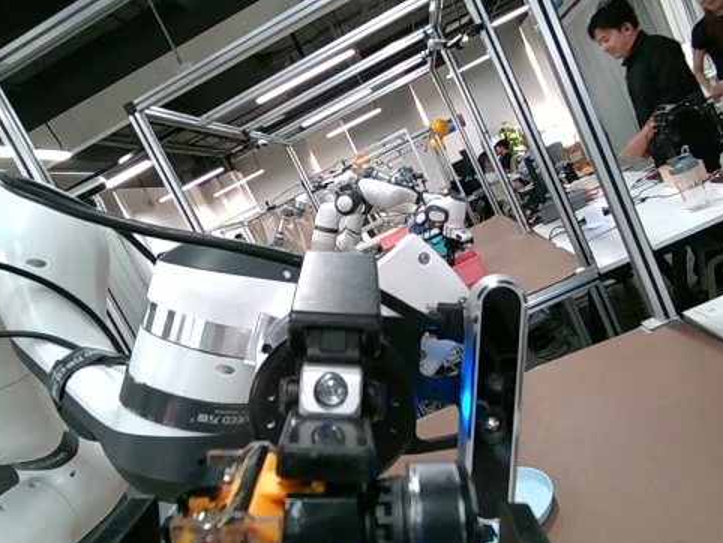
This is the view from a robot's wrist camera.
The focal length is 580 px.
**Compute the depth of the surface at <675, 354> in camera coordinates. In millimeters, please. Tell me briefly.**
The camera is 1105 mm from the surface at <675, 354>.

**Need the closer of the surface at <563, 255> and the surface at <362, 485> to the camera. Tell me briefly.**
Pretty sure it's the surface at <362, 485>.

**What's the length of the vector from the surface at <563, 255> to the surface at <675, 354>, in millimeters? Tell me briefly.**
Estimated: 1157 mm.

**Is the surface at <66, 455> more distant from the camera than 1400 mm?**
Nope.

